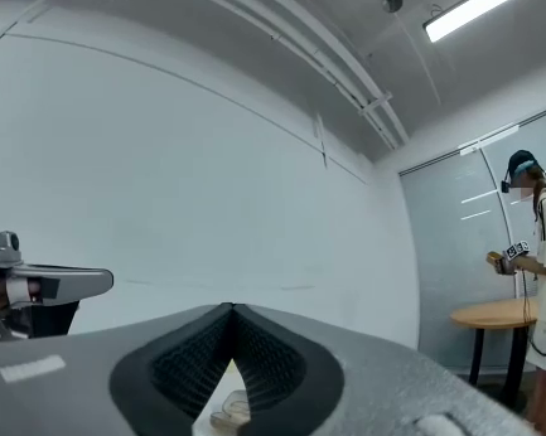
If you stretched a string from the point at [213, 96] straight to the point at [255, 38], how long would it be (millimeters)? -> 1312 millimeters
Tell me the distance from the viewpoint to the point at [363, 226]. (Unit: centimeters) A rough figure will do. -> 178 centimeters
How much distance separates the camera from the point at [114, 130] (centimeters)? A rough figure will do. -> 57 centimeters
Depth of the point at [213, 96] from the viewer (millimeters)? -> 971 millimeters
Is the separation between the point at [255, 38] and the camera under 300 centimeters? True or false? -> True
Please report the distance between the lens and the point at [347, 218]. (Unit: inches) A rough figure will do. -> 63 inches
